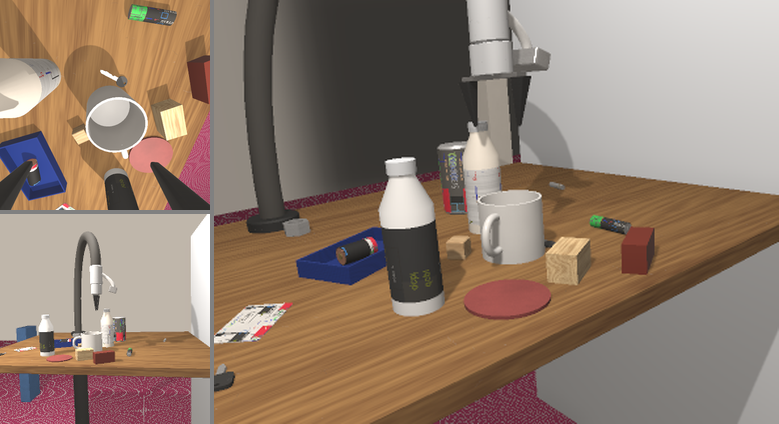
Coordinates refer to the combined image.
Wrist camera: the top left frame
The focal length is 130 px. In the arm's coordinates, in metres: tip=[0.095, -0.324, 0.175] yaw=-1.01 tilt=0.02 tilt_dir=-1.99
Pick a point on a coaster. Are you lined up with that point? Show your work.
Coaster: at (150, 153)
Where the gripper would land: (90, 112)
Error right in the image: about 0.131 m
Error up in the image: about -0.127 m
Image right, in the arm's axes = (cos(yaw), sin(yaw)) = (cos(-1.01), sin(-1.01)) = (0.532, -0.847)
Image up, in the arm's axes = (-sin(yaw), cos(yaw)) = (0.847, 0.532)
Move = error right * image right + error up * image up = 0.131 * (0.532, -0.847) + (-0.127) * (0.847, 0.532) = (-0.038, -0.179) m
New position = tip + move = (0.095, -0.324) + (-0.038, -0.179) = (0.057, -0.503) m
Length of the move = sqrt((-0.038)^2 + (-0.179)^2) = 0.183 m
Lined up (within 0.02 m)? 0.183 >= 0.02, so no
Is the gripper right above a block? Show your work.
Block: at (80, 134)
Where the gripper would land: (90, 112)
Error right in the image: about -0.018 m
Error up in the image: about -0.064 m
Image right, in the arm's axes = (cos(yaw), sin(yaw)) = (cos(-1.01), sin(-1.01)) = (0.532, -0.847)
Image up, in the arm's axes = (-sin(yaw), cos(yaw)) = (0.847, 0.532)
Move = error right * image right + error up * image up = -0.018 * (0.532, -0.847) + (-0.064) * (0.847, 0.532) = (-0.064, -0.019) m
New position = tip + move = (0.095, -0.324) + (-0.064, -0.019) = (0.031, -0.343) m
Length of the move = sqrt((-0.064)^2 + (-0.019)^2) = 0.067 m
Lined up (within 0.02 m)? 0.067 >= 0.02, so no
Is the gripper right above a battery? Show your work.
Battery: at (152, 15)
Where the gripper would land: (90, 112)
Error right in the image: about 0.088 m
Error up in the image: about 0.124 m
Image right, in the arm's axes = (cos(yaw), sin(yaw)) = (cos(-1.01), sin(-1.01)) = (0.532, -0.847)
Image up, in the arm's axes = (-sin(yaw), cos(yaw)) = (0.847, 0.532)
Move = error right * image right + error up * image up = 0.088 * (0.532, -0.847) + 0.124 * (0.847, 0.532) = (0.152, -0.009) m
New position = tip + move = (0.095, -0.324) + (0.152, -0.009) = (0.247, -0.333) m
Length of the move = sqrt(0.152^2 + (-0.009)^2) = 0.152 m
Lined up (within 0.02 m)? 0.152 >= 0.02, so no
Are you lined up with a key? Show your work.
Key: at (118, 79)
Where the gripper would land: (90, 112)
Error right in the image: about 0.051 m
Error up in the image: about 0.031 m
Image right, in the arm's axes = (cos(yaw), sin(yaw)) = (cos(-1.01), sin(-1.01)) = (0.532, -0.847)
Image up, in the arm's axes = (-sin(yaw), cos(yaw)) = (0.847, 0.532)
Move = error right * image right + error up * image up = 0.051 * (0.532, -0.847) + 0.031 * (0.847, 0.532) = (0.053, -0.027) m
New position = tip + move = (0.095, -0.324) + (0.053, -0.027) = (0.148, -0.351) m
Length of the move = sqrt(0.053^2 + (-0.027)^2) = 0.059 m
Lined up (within 0.02 m)? 0.059 >= 0.02, so no
